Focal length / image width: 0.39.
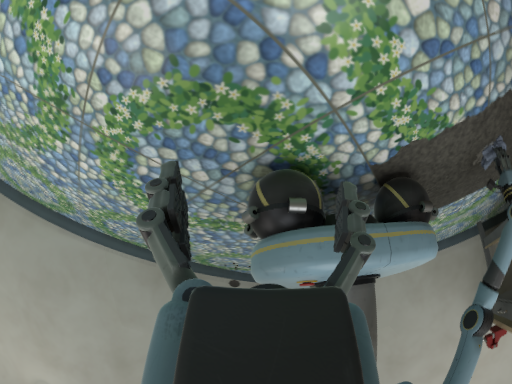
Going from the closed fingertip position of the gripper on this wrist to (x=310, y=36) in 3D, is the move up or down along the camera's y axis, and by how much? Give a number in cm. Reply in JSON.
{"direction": "up", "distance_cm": 21.8}

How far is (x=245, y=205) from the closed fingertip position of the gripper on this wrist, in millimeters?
511

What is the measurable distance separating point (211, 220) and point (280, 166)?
1.377ft

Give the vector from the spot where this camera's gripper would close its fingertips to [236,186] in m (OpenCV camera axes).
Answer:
(-0.059, -0.013, 0.410)

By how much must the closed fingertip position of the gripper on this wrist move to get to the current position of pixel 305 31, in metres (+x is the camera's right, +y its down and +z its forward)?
(0.065, -0.222, 0.062)

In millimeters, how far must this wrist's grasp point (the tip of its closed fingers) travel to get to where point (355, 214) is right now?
69

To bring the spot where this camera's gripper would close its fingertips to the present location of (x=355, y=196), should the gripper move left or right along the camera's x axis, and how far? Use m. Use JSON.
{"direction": "right", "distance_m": 0.064}

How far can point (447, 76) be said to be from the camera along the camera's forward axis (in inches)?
7.93

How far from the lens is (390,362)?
1025 mm

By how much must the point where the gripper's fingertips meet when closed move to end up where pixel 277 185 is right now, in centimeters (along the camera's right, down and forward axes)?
(3.9, -1.0, 24.8)

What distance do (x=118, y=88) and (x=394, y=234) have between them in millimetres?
588

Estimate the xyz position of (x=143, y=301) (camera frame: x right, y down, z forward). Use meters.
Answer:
(-0.842, 0.820, 1.160)

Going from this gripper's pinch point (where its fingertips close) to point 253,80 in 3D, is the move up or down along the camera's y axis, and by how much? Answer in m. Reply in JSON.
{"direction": "up", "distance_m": 0.177}

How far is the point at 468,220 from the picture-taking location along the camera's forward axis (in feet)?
2.749

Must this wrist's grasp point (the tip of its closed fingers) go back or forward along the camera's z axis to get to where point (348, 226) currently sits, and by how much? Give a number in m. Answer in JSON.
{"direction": "back", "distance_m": 0.045}

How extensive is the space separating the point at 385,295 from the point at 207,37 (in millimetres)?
2133

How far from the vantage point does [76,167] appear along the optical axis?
1.556ft

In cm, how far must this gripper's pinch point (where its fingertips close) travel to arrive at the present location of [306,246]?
21.0

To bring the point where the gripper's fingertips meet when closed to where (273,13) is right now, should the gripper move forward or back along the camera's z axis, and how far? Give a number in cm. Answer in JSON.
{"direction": "forward", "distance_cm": 4.3}

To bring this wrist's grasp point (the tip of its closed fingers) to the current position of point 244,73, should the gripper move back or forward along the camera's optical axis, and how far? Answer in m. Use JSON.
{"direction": "forward", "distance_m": 0.129}
